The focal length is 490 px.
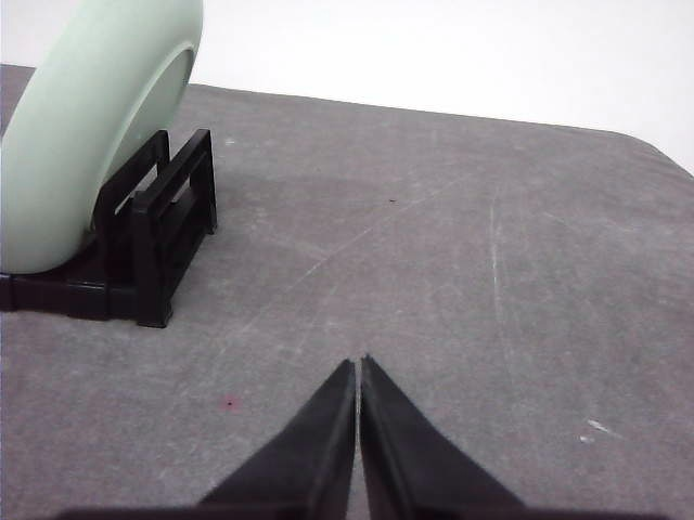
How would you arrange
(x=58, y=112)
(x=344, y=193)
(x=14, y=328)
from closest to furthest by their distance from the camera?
(x=58, y=112), (x=14, y=328), (x=344, y=193)

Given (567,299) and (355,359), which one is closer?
(355,359)

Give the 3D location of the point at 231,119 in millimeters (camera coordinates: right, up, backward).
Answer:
(-149, 166, -587)

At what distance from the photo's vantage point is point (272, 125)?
589 millimetres

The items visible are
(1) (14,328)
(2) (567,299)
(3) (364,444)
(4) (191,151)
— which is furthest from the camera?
(2) (567,299)

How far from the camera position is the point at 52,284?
0.273m

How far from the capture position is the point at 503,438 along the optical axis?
0.250m

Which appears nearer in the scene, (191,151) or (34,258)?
(34,258)

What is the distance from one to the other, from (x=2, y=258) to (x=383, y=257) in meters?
0.237

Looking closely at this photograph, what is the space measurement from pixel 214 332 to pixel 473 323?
16.4 centimetres

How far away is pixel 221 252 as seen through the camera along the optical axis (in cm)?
35.7

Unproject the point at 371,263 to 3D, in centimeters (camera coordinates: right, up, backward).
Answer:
(1.1, -0.4, -36.6)

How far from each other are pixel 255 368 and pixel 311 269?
101mm

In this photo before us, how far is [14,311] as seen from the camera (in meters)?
0.286

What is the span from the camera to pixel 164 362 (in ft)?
0.875

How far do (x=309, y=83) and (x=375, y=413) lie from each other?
651 millimetres

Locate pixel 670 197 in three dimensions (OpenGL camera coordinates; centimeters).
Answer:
(34.4, 6.7, -54.0)

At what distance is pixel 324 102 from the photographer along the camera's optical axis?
0.689 m

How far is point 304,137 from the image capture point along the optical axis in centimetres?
56.9

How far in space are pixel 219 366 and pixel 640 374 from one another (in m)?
0.250

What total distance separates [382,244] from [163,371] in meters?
0.193

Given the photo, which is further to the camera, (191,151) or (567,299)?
(567,299)

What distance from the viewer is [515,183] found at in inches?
20.65
